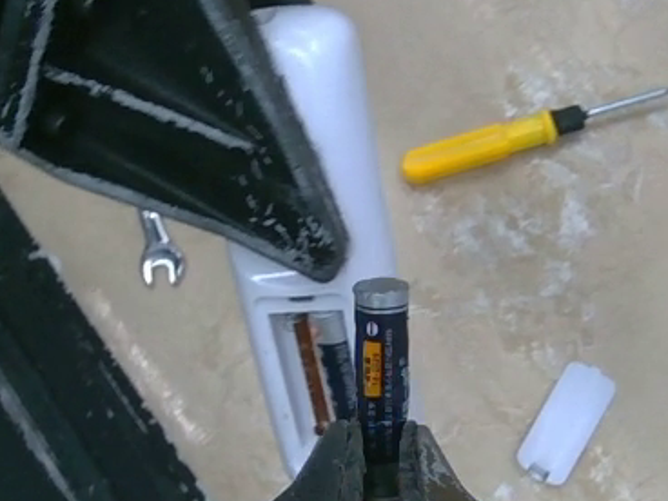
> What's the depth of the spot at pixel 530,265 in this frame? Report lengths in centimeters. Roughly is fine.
41 cm.
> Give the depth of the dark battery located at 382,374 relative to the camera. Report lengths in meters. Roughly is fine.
0.14 m.
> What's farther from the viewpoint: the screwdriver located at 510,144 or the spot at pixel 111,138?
The screwdriver located at 510,144.
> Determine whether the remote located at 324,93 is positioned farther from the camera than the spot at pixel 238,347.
No.
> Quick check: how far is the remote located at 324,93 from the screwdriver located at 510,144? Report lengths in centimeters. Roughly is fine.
24 cm.
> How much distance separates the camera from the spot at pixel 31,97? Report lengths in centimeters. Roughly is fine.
18 cm.
